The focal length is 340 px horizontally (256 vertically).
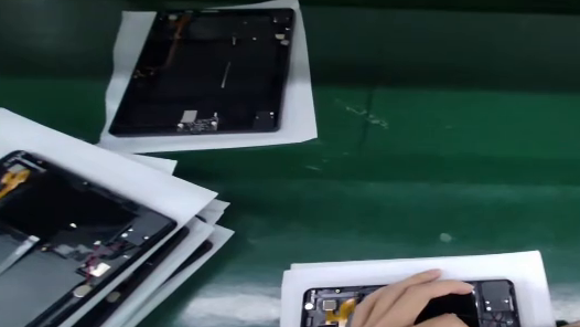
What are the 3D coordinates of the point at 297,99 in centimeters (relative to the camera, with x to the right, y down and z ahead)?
(1.2, -8.8, 42.1)

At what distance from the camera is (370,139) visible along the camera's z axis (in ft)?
1.171

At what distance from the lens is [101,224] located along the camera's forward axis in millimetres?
312

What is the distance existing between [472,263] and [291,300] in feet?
0.457

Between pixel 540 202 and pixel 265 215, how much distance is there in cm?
24.7

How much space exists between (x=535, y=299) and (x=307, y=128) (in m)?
0.301

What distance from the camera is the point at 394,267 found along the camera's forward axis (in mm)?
240

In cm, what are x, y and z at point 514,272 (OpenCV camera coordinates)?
(15.2, 10.1, 20.3)

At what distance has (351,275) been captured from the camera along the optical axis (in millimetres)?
249

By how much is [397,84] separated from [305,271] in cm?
28.4

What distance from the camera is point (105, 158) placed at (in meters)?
0.347

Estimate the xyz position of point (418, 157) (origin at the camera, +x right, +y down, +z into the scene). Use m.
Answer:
(0.114, -0.012, 0.321)

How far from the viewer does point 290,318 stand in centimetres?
25.0

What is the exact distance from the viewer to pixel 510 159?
11.27 inches

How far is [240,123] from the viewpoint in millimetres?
420

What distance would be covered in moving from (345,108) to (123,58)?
26.4 centimetres

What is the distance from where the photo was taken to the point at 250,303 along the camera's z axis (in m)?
0.282
